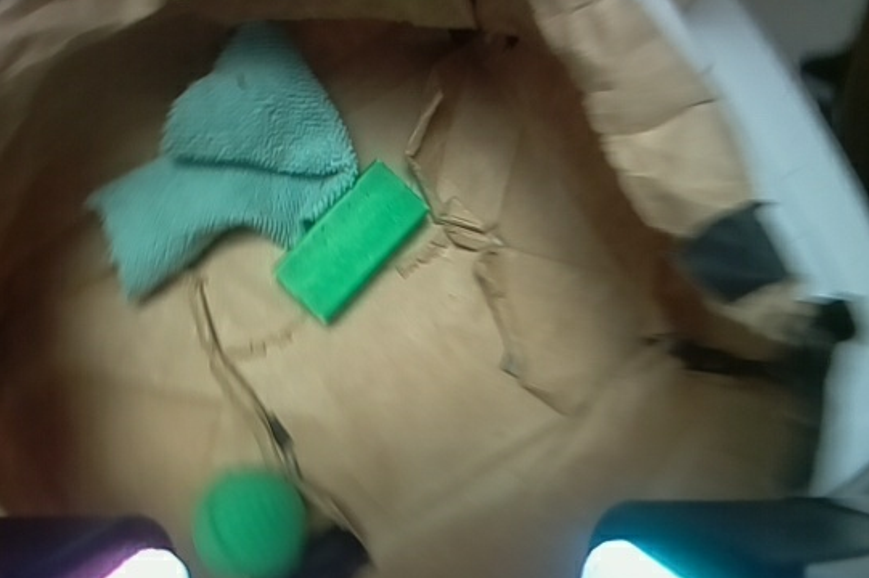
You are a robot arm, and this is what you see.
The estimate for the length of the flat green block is 6.3 cm.
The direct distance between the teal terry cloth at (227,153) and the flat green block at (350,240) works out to 5.5 cm.
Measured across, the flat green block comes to 3.0 cm.
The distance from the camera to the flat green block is 20.4 cm.
